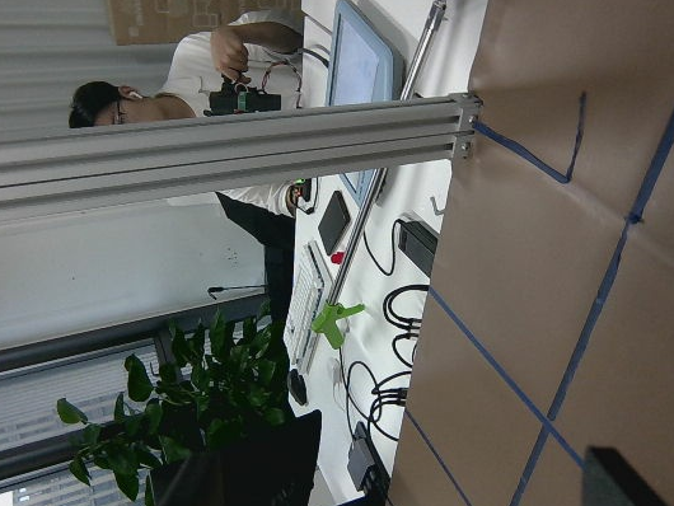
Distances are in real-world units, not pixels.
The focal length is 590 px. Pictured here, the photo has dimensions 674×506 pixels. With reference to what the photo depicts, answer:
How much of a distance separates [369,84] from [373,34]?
75mm

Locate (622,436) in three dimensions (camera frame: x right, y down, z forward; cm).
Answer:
(25.2, 16.3, 51.6)

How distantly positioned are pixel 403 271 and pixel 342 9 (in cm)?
44.0

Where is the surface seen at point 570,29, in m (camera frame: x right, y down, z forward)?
(0.195, -0.187, 0.487)

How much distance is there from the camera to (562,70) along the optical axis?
1.649ft

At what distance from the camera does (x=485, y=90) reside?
59.9cm

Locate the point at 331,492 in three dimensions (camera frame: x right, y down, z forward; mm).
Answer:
(-15, 650, 1609)

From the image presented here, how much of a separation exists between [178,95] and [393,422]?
989mm

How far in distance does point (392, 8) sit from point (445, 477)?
0.69m

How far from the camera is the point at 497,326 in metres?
0.66

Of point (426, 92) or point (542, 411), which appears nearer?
point (542, 411)

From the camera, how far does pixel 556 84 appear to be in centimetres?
51.1

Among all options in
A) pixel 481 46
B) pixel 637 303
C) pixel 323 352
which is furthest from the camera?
pixel 323 352

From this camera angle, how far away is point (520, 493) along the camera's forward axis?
2.216 ft

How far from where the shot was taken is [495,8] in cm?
56.4

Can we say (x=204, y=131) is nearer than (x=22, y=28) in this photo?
Yes

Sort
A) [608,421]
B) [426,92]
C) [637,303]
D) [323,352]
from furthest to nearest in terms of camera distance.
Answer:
[323,352], [426,92], [608,421], [637,303]

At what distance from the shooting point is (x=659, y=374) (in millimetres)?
468

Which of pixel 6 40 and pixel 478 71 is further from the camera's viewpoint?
pixel 6 40

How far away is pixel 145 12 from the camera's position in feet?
8.99

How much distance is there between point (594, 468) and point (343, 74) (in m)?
0.94

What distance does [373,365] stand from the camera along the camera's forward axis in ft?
3.92

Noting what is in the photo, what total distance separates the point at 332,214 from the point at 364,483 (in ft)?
1.96
